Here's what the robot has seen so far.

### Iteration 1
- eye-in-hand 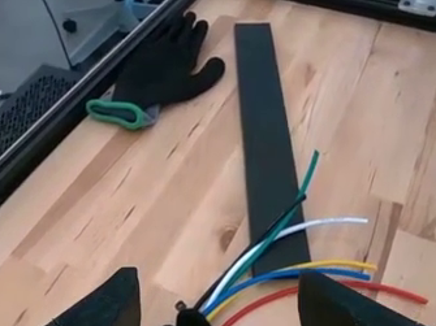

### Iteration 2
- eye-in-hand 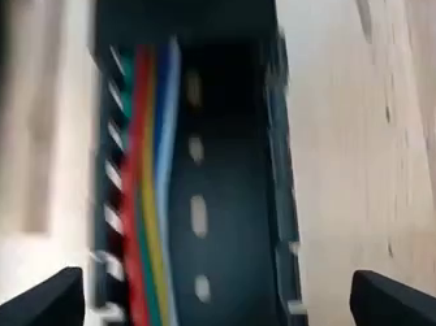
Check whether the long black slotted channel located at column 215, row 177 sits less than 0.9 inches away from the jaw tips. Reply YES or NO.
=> NO.
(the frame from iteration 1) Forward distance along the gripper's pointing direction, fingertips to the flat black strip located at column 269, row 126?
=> 15.2 inches.
